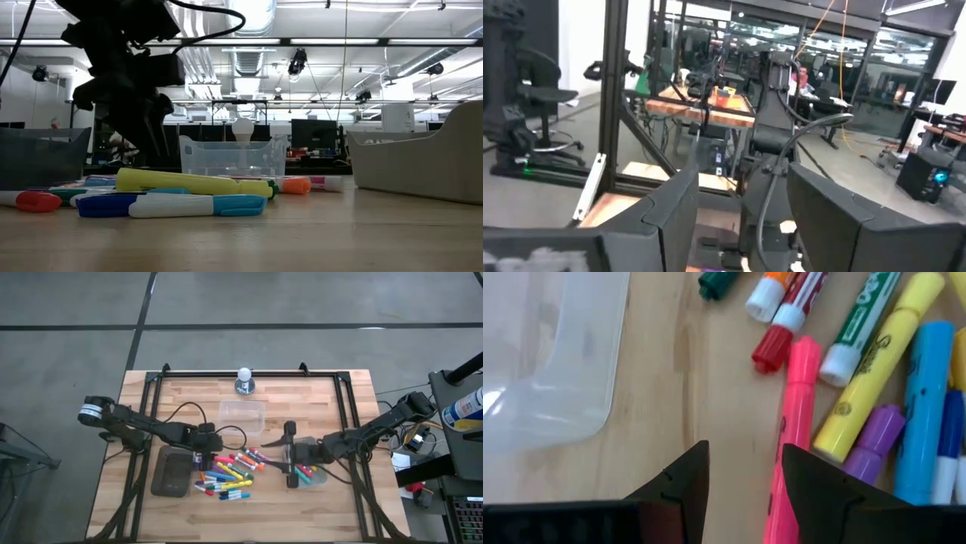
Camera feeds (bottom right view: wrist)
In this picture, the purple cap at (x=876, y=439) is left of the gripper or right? right
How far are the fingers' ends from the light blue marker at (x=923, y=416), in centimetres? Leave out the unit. 9.7
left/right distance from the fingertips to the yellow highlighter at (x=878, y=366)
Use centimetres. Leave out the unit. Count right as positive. 7.2
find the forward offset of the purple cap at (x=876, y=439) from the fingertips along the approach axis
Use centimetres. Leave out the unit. 1.9
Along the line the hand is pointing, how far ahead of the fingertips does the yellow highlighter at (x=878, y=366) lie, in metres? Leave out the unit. 0.036
